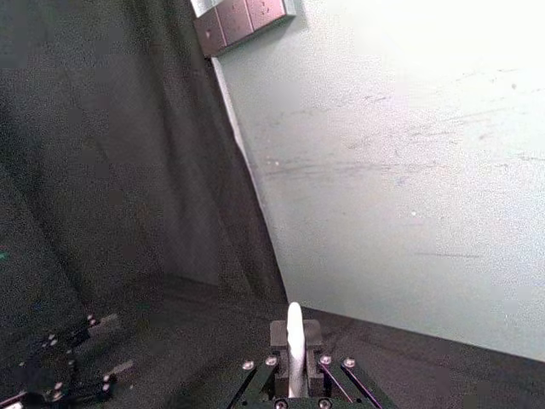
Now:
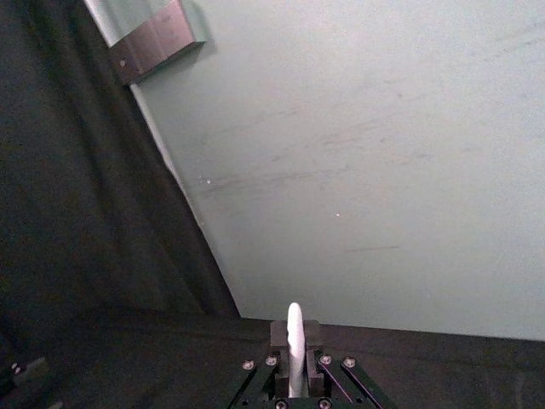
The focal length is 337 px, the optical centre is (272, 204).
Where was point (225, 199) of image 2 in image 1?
[291, 183]
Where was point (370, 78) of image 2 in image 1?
[480, 65]
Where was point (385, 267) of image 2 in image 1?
[459, 276]
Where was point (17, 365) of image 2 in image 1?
[92, 317]
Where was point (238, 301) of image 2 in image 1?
[289, 288]
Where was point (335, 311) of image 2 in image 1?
[393, 314]
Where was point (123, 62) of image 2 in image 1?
[208, 33]
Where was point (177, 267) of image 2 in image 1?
[234, 245]
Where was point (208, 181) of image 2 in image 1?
[276, 163]
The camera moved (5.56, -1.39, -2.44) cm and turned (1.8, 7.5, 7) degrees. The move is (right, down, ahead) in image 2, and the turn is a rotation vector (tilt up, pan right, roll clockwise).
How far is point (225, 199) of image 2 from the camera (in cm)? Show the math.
Same point in image 1: (291, 183)
Lens distortion: small
Without the rotation = (291, 183) rotated by (-1.8, -7.5, -7) degrees = (245, 194)
Shift in x = 245 − 225 = 20 px
Pixels from centre = 245 − 272 = -27 px
Depth = (focal length × move right − pixels from centre × move ahead) / shift = (337 × 5.56 − (-27) × (-2.44)) / 20 = (1873.72 − 65.88) / 20 = 1807.84 / 20 = 90.4 cm
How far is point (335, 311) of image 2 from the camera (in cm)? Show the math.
Same point in image 1: (393, 314)
Lens distortion: small
Without the rotation = (393, 314) rotated by (-1.8, -7.5, -7) degrees = (359, 309)
Shift in x = 359 − 335 = 24 px
Pixels from centre = 359 − 272 = 87 px
Depth = (focal length × move right − pixels from centre × move ahead) / shift = (337 × 5.56 − 87 × (-2.44)) / 24 = (1873.72 − (-212.28)) / 24 = 2086 / 24 = 86.9 cm
